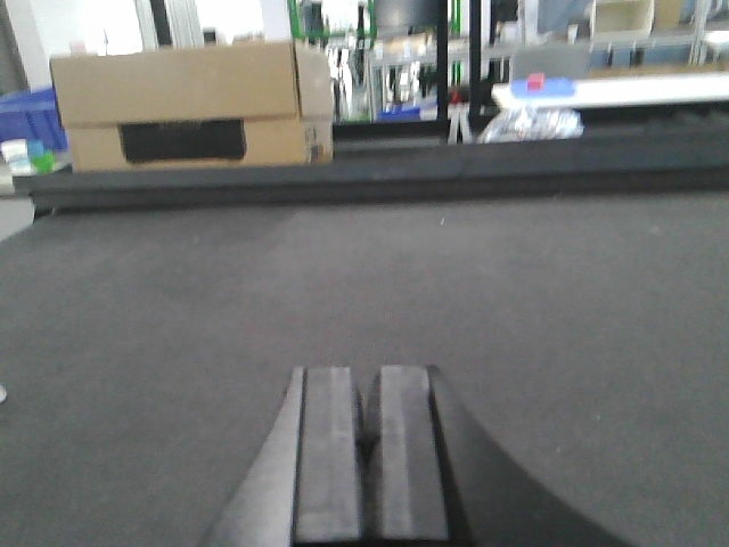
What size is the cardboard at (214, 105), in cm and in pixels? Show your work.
True size ≈ 52.5 cm
Endpoints: (61, 114), (331, 99)
Apparent size = √((331 - 61)² + (114 - 99)²) = 270 px
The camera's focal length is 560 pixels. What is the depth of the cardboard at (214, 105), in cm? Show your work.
Distance from the camera = focal length · true size / apparent size = 560 · 52.5 / 270 = 108.9 cm
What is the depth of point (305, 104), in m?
1.054
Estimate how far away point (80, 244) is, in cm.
97.3
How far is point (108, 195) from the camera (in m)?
1.131
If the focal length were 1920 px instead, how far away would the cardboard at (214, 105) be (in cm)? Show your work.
Distance from the camera = focal length · true size / apparent size = 1920 · 52.5 / 270 = 373.3 cm
